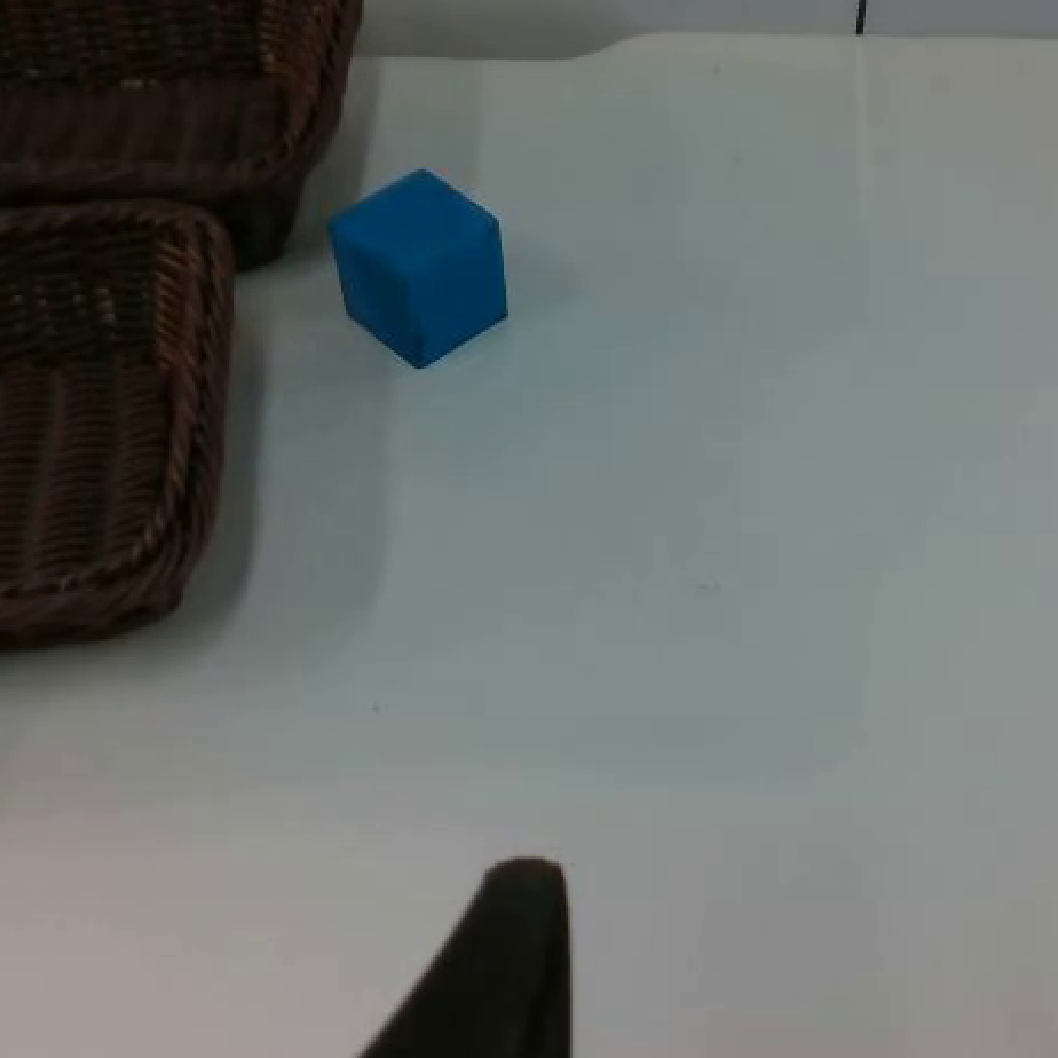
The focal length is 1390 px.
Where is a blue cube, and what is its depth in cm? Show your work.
Location: (420, 253)
Edge pixels: (379, 190), (463, 340)
Apparent size = sqrt((463 - 379)**2 + (340 - 190)**2) = 172 px
Physical size ~ 6.7 cm
Depth = focal length * physical size / apparent size = 1390 * 6.7 / 172 = 54.1 cm
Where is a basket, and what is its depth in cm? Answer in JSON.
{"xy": [65, 333], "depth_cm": 54.7}
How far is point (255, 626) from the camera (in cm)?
48.6
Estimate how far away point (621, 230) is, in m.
0.63
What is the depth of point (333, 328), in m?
0.59
